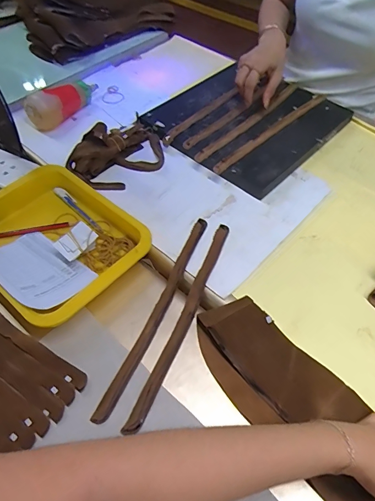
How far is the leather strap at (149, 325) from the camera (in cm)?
49.6
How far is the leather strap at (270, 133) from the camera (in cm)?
68.5
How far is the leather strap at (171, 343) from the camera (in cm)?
48.9
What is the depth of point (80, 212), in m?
0.590
